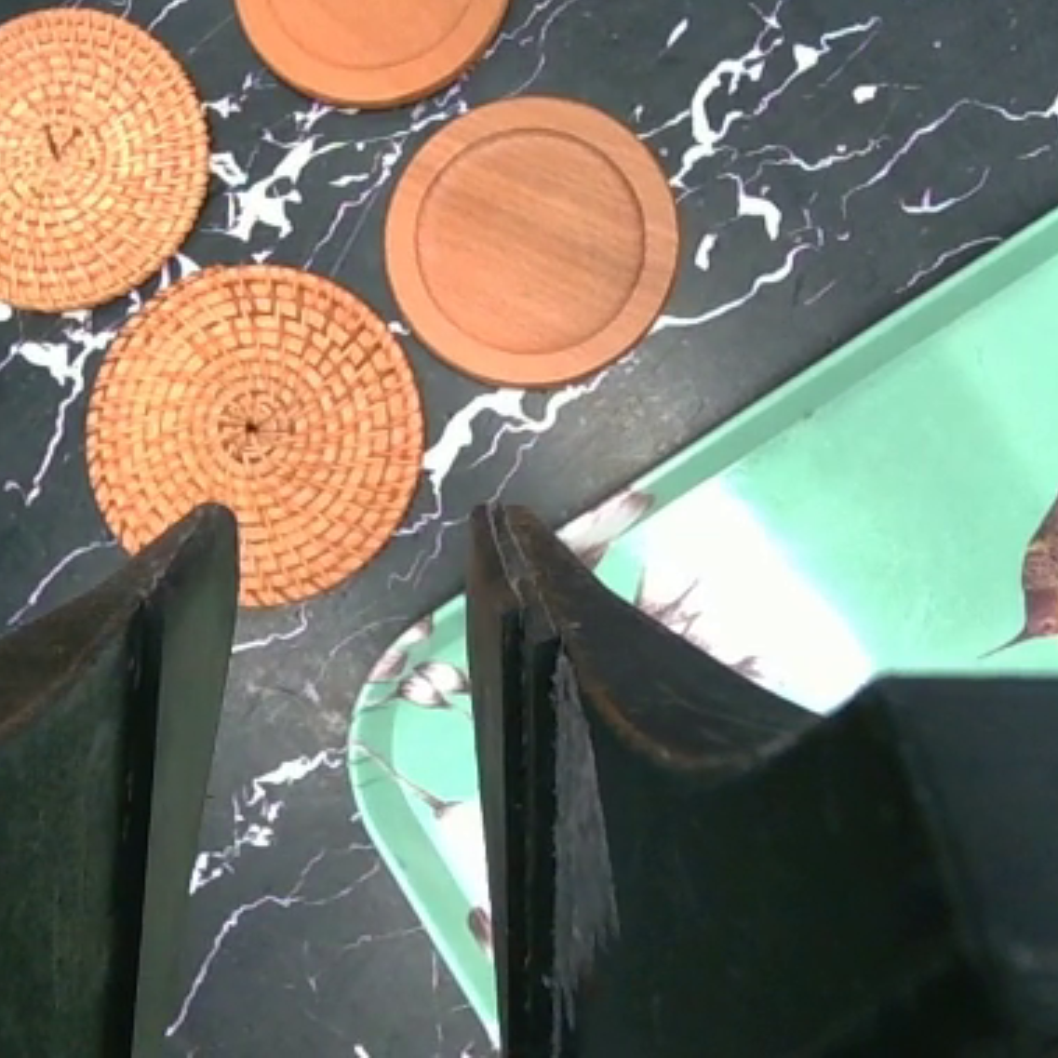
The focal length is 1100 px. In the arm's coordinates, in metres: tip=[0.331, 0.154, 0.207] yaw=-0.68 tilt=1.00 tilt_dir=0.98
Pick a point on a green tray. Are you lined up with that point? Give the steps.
Green tray: pixel (838, 534)
Going straight down, the gripper lands at: (452, 521)
Offset right in the image ~ 0.113 m
Offset up in the image ~ -0.005 m
Image right, in the arm's axes = (cos(yaw), sin(yaw)) = (cos(-0.68), sin(-0.68)) = (0.778, -0.629)
Image up, in the arm's axes = (-sin(yaw), cos(yaw)) = (0.629, 0.778)
Move = offset right * image right + offset up * image up = 0.113 * (0.778, -0.629) + (-0.005) * (0.629, 0.778) = (0.085, -0.075) m
Goal = tip + move = (0.331, 0.154) + (0.085, -0.075) = (0.416, 0.079) m
Distance to move = sqrt(0.085**2 + (-0.075)**2) = 0.113 m
Lined up (within 0.02 m)? 0.113 >= 0.02, so no
